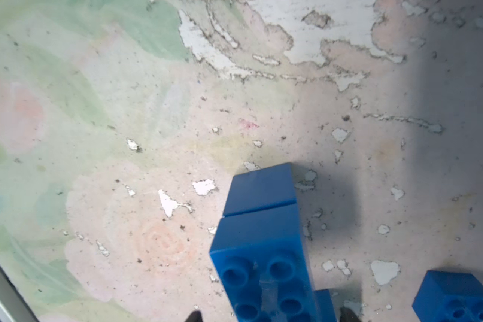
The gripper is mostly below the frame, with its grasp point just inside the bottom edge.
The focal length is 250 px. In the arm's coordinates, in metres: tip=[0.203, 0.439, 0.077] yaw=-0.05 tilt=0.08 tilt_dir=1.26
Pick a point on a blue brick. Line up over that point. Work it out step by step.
Blue brick: at (452, 301)
Where the gripper would land: (266, 306)
Error right in the image ≈ 0.109 m
Error up in the image ≈ -0.037 m
Image right, in the arm's axes = (cos(yaw), sin(yaw)) = (cos(-0.05), sin(-0.05)) = (0.999, -0.050)
Image up, in the arm's axes = (-sin(yaw), cos(yaw)) = (0.050, 0.999)
Move = error right * image right + error up * image up = 0.109 * (0.999, -0.050) + (-0.037) * (0.050, 0.999) = (0.107, -0.042) m
New position = tip + move = (0.203, 0.439) + (0.107, -0.042) = (0.310, 0.397) m
Length of the move = sqrt(0.107^2 + (-0.042)^2) = 0.115 m
Lined up already (within 0.02 m)? 0.115 >= 0.02, so no
